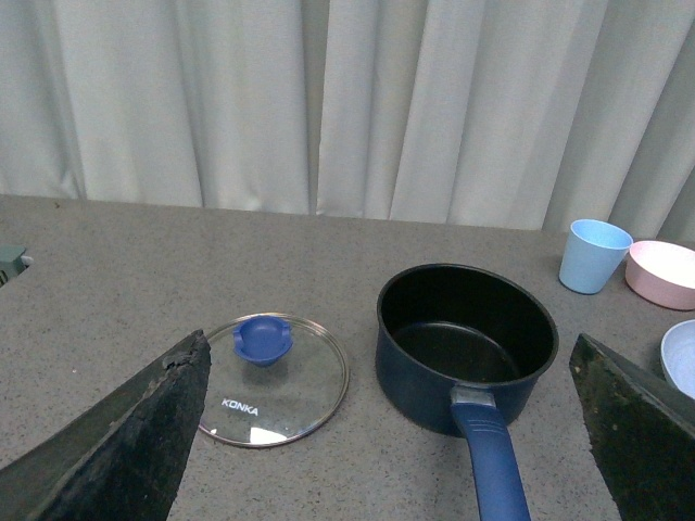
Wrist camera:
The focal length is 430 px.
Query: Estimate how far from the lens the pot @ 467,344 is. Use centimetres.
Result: 48.9
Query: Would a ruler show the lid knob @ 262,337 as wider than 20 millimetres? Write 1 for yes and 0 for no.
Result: 1
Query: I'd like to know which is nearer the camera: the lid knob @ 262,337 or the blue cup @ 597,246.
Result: lid knob
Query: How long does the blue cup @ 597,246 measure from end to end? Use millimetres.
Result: 106
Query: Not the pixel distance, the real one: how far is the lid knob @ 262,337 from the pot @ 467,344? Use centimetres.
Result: 23.0
